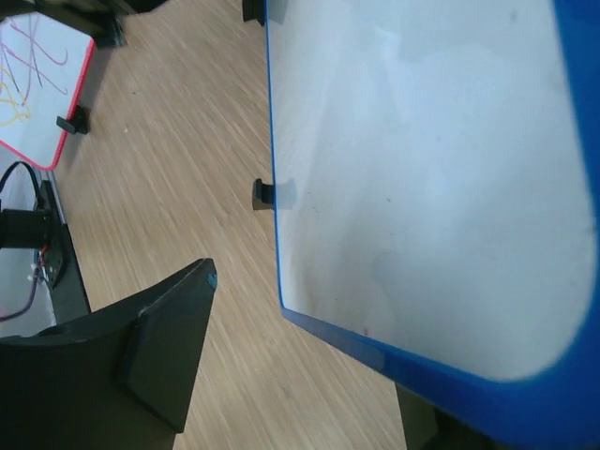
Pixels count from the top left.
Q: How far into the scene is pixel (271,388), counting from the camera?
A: 0.256 m
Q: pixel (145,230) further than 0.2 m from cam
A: Yes
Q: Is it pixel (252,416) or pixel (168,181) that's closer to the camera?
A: Pixel (252,416)
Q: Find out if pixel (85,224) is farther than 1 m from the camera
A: No
